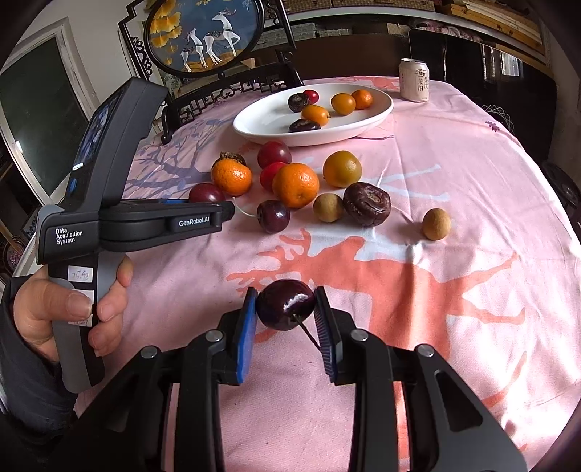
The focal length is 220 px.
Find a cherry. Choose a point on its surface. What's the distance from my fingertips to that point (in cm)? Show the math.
Where the fingertips would meet: pixel (289, 298), depth ≈ 12.9 cm
Cherry: pixel (273, 151), depth ≈ 22.9 cm
Forward = object depth - fingertip depth = 22.9 - 12.9 = 10.0 cm
Right of the fingertips ≈ -1.7 cm
Down from the fingertips ≈ -12.8 cm
Distance = √(forward² + right² + down²) = √(10.0² + (-1.7)² + (-12.8)²) = 16.3 cm
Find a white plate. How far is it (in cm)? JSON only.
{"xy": [265, 120], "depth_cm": 35.9}
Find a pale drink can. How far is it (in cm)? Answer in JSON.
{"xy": [414, 72], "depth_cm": 28.8}
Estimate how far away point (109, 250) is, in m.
0.09
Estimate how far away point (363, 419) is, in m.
0.04
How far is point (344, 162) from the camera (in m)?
0.19
